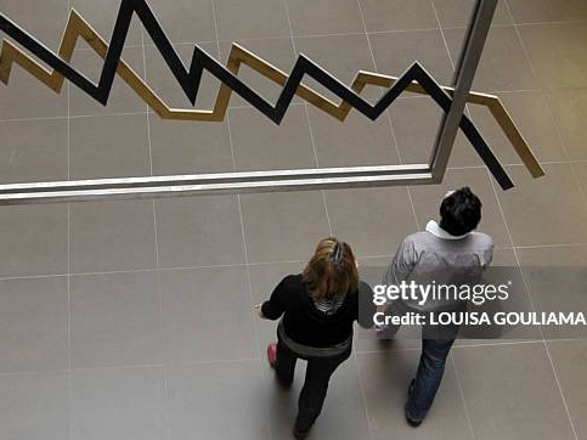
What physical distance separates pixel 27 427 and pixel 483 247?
1.99 metres

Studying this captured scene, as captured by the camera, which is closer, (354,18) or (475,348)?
(475,348)

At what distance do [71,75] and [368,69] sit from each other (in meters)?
2.28

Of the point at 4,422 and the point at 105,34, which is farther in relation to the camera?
the point at 105,34

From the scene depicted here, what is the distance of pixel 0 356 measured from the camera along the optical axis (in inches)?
168

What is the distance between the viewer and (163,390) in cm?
423

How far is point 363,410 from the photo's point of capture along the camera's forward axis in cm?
424

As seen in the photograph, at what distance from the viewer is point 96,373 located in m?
4.25

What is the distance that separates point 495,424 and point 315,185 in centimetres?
127

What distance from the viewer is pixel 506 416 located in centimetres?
426

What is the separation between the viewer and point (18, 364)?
4260mm

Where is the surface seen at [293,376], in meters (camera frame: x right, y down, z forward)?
(0.00, 0.67, 4.25)

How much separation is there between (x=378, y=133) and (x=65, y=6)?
195 cm

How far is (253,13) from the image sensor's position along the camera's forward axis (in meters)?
5.66

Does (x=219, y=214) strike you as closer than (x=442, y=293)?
No

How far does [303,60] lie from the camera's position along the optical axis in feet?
11.5

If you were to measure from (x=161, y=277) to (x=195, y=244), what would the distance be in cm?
24

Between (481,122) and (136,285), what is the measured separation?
2.03 m

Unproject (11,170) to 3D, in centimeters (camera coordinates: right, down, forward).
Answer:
(-138, -24, 488)

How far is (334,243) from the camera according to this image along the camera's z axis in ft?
10.8

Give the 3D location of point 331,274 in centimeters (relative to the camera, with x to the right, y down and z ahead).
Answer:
(12, 18, 328)

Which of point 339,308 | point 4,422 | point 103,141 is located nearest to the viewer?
point 339,308

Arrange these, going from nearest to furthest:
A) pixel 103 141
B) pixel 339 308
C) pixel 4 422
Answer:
pixel 339 308, pixel 4 422, pixel 103 141
